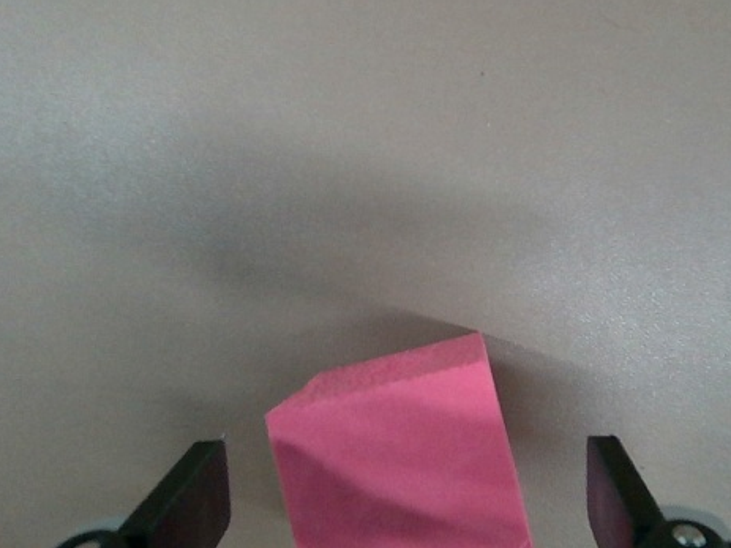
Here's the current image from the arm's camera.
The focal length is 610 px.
Prompt: Range to the red block seen at (x=408, y=482)? No need to be exact. Use a full sentence.
Response: The red block seen at (x=408, y=482) sits 154 millimeters from the camera.

Prompt: What's the vertical misalignment between the gripper heading and the red block seen at (x=408, y=482), seen in the wrist cam? No need to be exact. Use a full sentence.
Response: In the gripper frame, the vertical correction needed to align with the red block seen at (x=408, y=482) is 5 millimeters down.

